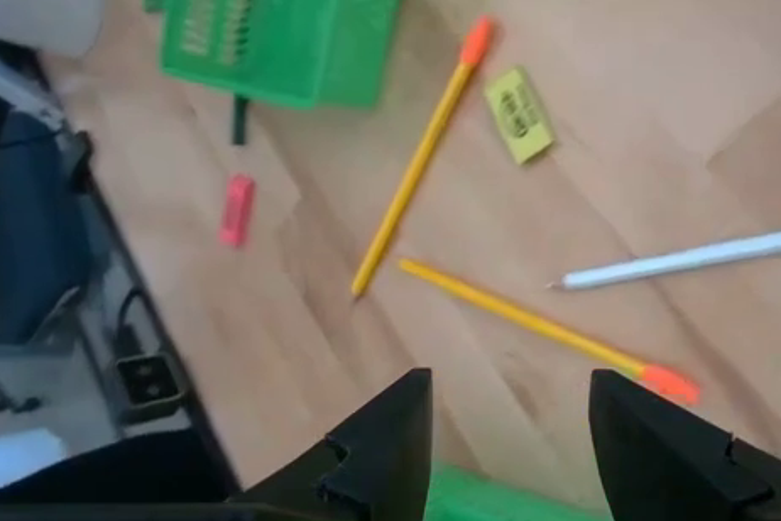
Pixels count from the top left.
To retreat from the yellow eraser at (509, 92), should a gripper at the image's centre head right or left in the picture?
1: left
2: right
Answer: 1
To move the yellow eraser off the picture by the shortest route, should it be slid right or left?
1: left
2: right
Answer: 2
